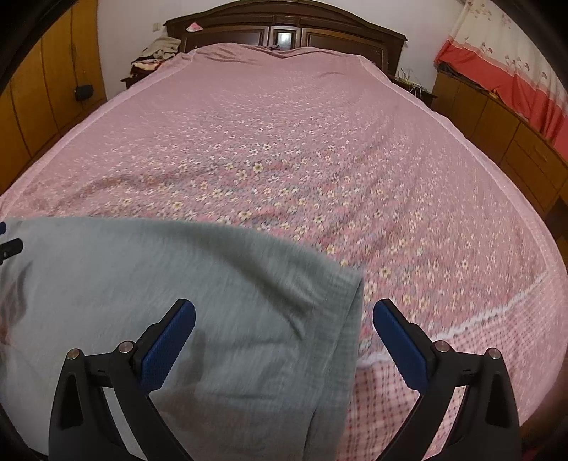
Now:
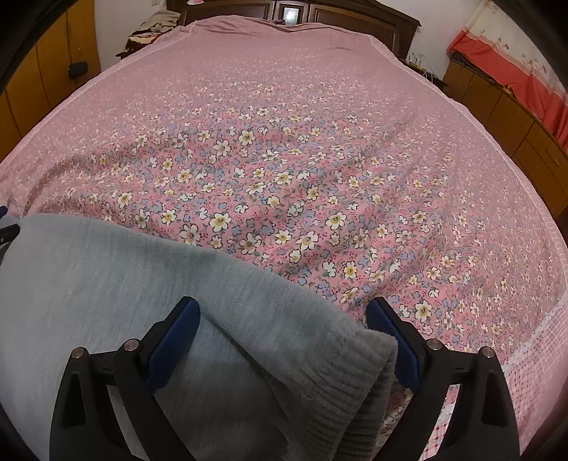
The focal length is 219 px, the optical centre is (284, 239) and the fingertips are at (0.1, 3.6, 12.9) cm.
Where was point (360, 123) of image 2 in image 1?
[338, 151]
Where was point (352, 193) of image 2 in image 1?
[330, 201]
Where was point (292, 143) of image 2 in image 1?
[288, 170]
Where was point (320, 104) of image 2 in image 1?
[309, 137]
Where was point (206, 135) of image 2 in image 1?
[230, 166]
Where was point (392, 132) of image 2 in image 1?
[362, 156]
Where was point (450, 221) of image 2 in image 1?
[407, 216]
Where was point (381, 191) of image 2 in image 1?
[349, 199]
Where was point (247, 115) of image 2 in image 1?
[255, 150]
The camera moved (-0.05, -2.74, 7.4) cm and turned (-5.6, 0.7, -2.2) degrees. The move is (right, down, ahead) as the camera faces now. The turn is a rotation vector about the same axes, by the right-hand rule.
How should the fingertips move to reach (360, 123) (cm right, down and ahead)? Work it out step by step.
In image 1: (338, 151)
Lens distortion: too large to triangulate
Depth: about 18.9 cm
Right of the camera: about 7.7 cm
Down from the camera: about -11.7 cm
From the fingertips = (right, down, depth) - fingertips = (7.7, -11.7, 18.9) - (0.1, 3.6, 12.9) = (7.6, -15.3, 6.0) cm
If I closed now, would that point be between the fingertips? no
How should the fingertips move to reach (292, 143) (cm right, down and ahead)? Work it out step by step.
In image 1: (288, 170)
Lens distortion: small
Corrected for the turn = (288, 170) rotated by (5.6, -0.7, 2.2) degrees = (289, 146)
Disparity in x = 289 - 292 = -3 px, too small to triangulate
Depth: about 15.8 cm
Right of the camera: about 0.6 cm
Down from the camera: about -7.5 cm
From the fingertips = (right, down, depth) - fingertips = (0.6, -7.5, 15.8) - (0.1, 3.6, 12.9) = (0.5, -11.1, 2.9) cm
If I closed now, would that point be between the fingertips? no
